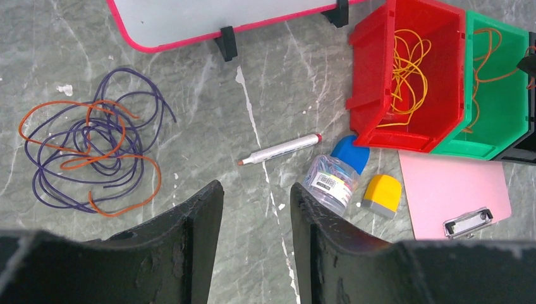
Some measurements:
The green bin at (501, 126) — depth?
A: 39.0 centimetres
B: 22.5 centimetres
A
From the tips of the fingers, how far forward along the approach axis is the red bin at (428, 17)?
A: 57.0 centimetres
B: 119.8 centimetres
C: 27.1 centimetres
C
Along the gripper's pointing direction, would the marker at (311, 139) lie beyond a 11 centimetres advance?
A: No
B: Yes
B
Estimate the distance between the fingertips and the pink clipboard at (454, 186).
A: 12.0 centimetres
B: 76.4 centimetres
C: 41.2 centimetres
D: 22.3 centimetres
C
Sideways, where's the green bin at (501, 126) compared to the fingertips?
A: right: 34.3 centimetres
B: left: 34.3 centimetres
A
The marker at (311, 139) sideways from the fingers: how far?
A: right: 6.0 centimetres
B: left: 6.0 centimetres
A
